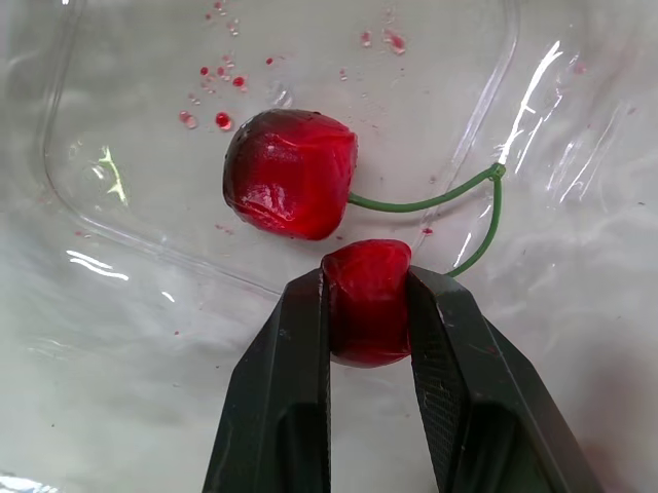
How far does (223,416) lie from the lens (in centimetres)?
6.2

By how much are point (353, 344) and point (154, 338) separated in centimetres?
7.7

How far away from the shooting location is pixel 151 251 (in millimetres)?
124

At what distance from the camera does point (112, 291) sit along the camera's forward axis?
0.419 ft

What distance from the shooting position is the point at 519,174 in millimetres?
123

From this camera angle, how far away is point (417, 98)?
11.7cm

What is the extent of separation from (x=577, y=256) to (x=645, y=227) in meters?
0.02

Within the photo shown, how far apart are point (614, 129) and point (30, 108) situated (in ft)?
0.56

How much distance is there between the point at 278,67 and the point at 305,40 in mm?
11

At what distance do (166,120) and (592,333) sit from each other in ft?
0.52

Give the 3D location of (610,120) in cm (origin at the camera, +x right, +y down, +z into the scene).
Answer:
(8.5, -3.8, 11.8)

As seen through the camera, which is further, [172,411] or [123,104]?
[172,411]

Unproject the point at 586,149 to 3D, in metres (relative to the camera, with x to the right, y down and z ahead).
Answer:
(0.079, -0.030, 0.120)

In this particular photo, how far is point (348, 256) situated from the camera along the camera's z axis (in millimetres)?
97

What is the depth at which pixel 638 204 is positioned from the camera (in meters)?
0.13

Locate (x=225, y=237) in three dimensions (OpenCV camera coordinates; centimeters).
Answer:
(-3.1, -0.3, 12.4)

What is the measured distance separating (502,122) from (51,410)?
178 mm

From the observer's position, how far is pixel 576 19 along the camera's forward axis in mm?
111

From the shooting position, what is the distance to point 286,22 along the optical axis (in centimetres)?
11.0
